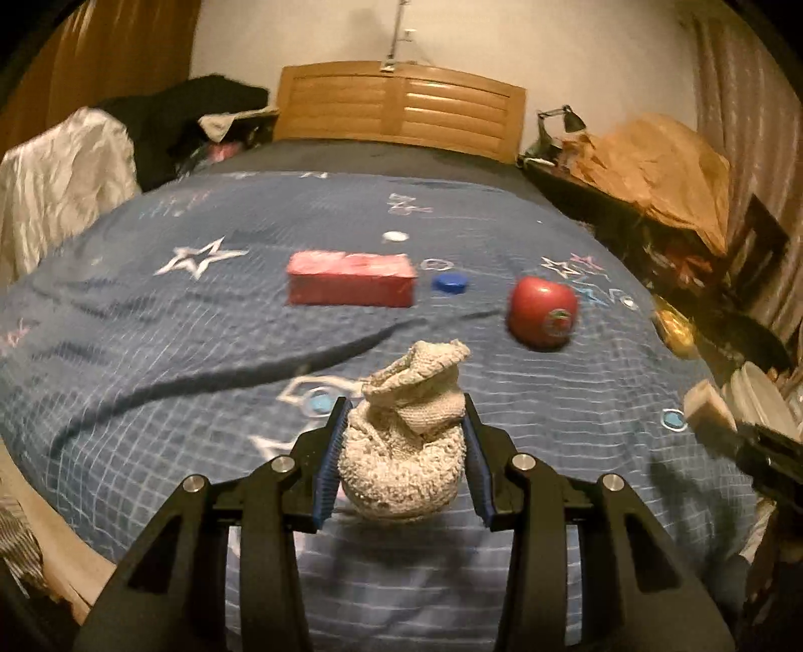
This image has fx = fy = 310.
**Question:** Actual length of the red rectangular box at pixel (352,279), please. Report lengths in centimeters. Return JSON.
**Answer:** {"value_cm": 13.4}

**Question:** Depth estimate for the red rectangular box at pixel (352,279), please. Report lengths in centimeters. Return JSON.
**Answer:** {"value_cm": 31.0}

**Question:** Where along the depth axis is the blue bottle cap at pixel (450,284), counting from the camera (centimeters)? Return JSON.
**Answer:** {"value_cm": 36.7}

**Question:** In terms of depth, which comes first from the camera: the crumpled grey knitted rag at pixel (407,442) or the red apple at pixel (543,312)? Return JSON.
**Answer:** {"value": "crumpled grey knitted rag"}

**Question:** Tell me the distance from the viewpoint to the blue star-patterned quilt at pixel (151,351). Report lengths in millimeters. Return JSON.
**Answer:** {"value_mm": 217}

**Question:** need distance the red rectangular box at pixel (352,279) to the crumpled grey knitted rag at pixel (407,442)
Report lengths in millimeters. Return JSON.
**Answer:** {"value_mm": 233}

